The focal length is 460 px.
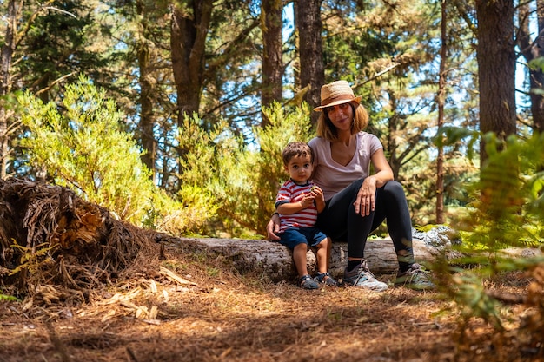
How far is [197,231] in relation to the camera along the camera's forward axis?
6.90 meters

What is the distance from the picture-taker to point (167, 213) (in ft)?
21.2

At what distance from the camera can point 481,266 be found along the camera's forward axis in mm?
4105

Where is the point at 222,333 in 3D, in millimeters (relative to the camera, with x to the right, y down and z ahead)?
(-237, 738, 2232)

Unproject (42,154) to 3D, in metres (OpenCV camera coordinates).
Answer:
(-2.88, -0.34, 5.80)

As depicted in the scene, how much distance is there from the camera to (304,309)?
2.79 m

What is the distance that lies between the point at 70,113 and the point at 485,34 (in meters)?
6.05

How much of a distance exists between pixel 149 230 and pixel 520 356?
3.04m

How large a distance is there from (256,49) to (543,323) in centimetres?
1146

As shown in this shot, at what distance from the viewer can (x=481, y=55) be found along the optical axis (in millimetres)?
7059

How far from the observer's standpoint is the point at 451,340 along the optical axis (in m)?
1.69

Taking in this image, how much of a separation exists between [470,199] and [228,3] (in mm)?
10343

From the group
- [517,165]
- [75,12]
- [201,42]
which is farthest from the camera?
[75,12]

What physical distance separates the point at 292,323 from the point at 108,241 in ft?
4.82

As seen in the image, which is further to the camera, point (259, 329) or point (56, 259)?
point (56, 259)

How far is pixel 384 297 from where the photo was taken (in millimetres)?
3082

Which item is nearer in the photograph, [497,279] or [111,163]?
[497,279]

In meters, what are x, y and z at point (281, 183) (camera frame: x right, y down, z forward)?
(0.14, 0.04, 7.07)

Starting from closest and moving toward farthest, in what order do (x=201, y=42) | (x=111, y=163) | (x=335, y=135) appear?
(x=335, y=135) < (x=111, y=163) < (x=201, y=42)

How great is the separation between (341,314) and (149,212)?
14.6 feet

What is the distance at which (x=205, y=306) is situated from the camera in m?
2.82

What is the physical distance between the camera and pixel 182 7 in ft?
33.2
